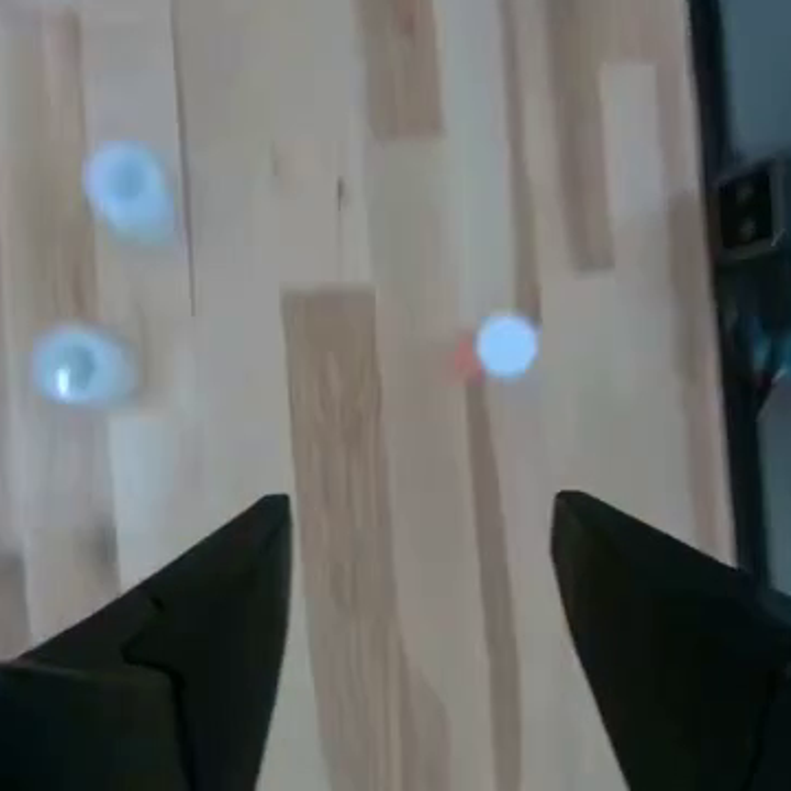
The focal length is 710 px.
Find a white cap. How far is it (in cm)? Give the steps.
Pixel: (508, 337)
Endpoints: (506, 315), (506, 379)
Span in the image = 379 - 315 = 64 px
True span ≈ 2.7 cm
Depth = focal length × true span / span in the image = 710 × 2.7 / 64 = 30.0 cm
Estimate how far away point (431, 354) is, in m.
0.365
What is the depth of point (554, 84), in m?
0.377
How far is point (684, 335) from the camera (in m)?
0.383
